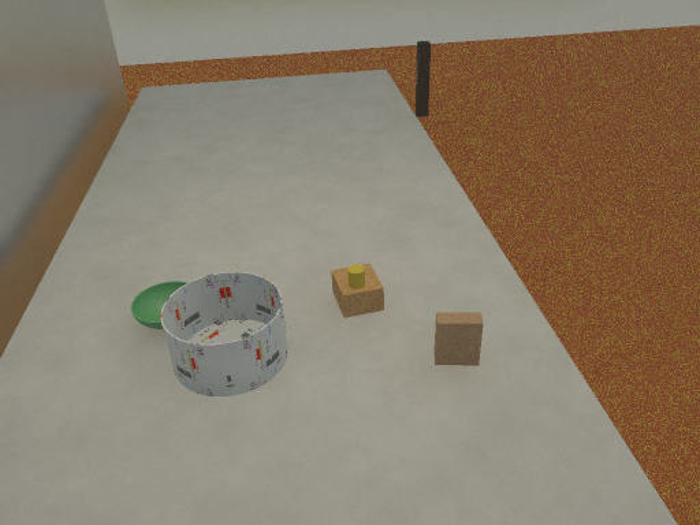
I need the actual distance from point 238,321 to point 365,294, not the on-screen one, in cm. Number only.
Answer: 17.2
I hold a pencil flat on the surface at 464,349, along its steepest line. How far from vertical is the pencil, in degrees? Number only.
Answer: 0
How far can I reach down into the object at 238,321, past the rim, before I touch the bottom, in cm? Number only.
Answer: 7.6
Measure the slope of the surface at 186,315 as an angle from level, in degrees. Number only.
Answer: 90
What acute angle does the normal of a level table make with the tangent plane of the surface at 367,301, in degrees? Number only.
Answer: 0
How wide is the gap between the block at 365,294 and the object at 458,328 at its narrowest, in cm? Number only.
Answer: 10.6
